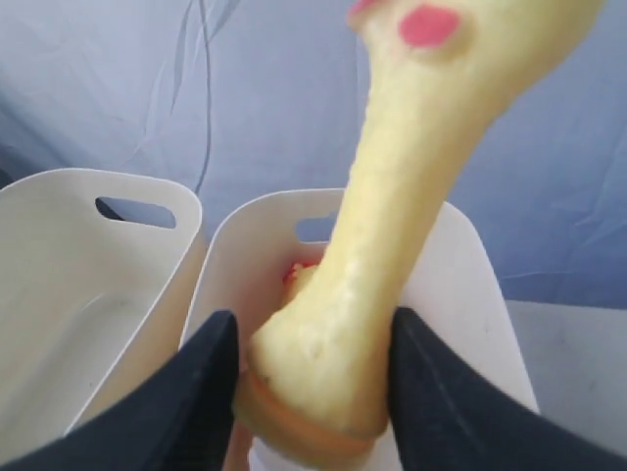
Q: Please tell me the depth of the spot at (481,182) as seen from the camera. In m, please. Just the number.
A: 0.54
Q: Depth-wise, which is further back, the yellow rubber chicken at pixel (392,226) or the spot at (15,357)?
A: spot at (15,357)
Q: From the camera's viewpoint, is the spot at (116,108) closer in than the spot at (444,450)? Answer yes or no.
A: no
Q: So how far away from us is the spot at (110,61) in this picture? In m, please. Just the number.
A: 0.54
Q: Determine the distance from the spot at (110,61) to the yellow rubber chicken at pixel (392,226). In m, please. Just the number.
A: 0.53
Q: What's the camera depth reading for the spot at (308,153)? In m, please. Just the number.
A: 0.56
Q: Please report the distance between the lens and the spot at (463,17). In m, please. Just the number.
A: 0.09
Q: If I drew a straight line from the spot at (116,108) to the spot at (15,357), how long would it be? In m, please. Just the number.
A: 0.31
